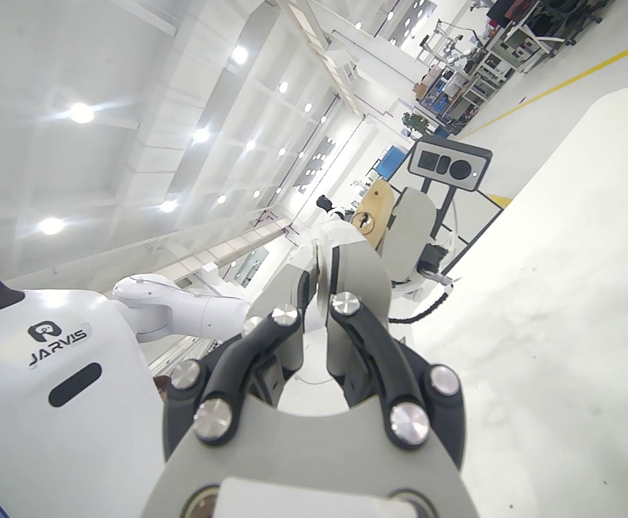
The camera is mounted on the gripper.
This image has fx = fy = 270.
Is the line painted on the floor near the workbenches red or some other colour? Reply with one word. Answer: Yellow
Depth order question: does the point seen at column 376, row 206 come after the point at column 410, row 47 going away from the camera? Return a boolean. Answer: False
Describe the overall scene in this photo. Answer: A gripper with grey and black fingers fills the lower middle of a tilted view of a large, bright indoor space. A white robot body stands on the left, a pale surface lies on the right, and cluttered workbenches are in the background. Many round lights shine from the high white ceiling.
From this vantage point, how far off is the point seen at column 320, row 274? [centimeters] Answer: 11
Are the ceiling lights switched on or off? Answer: Switched on
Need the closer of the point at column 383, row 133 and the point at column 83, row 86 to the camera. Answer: point at column 83, row 86
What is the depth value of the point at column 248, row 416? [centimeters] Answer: 6
